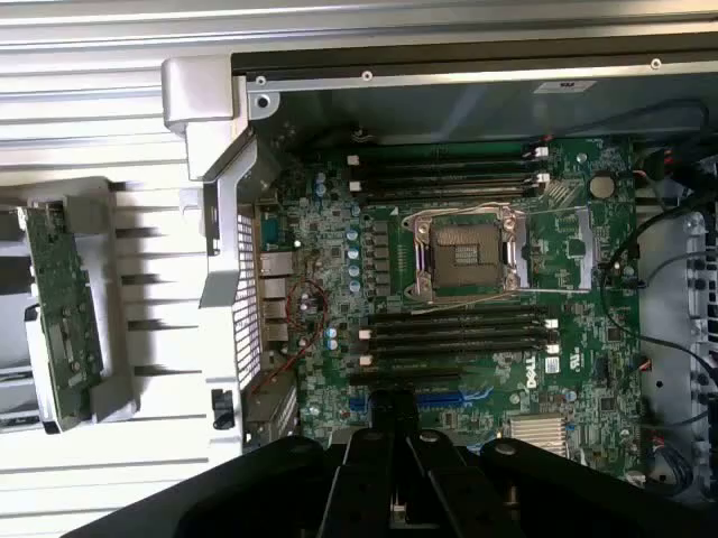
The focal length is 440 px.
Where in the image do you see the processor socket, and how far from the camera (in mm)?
(466, 256), 356 mm

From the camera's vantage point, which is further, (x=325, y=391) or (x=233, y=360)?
(x=325, y=391)

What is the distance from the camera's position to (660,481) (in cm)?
36.4

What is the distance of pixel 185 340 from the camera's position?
377 mm

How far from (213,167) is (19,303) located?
0.275m

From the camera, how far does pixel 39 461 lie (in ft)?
1.243

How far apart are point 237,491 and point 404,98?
20.9cm

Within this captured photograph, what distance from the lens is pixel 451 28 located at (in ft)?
1.185

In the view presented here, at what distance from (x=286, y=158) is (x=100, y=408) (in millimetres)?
244

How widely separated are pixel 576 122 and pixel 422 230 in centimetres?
13.3

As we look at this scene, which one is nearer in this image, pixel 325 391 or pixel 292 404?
pixel 292 404

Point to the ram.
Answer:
(63, 298)

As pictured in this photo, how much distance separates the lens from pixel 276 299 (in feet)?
1.115

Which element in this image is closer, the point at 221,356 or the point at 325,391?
the point at 221,356

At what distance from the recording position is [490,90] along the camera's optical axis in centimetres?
22.7

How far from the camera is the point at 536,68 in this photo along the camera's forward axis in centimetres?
21.1

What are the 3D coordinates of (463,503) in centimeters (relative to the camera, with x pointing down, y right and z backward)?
(4.0, 1.9, -7.7)

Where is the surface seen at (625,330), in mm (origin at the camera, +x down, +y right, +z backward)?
(46, 219, -358)

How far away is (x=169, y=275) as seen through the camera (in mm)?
376
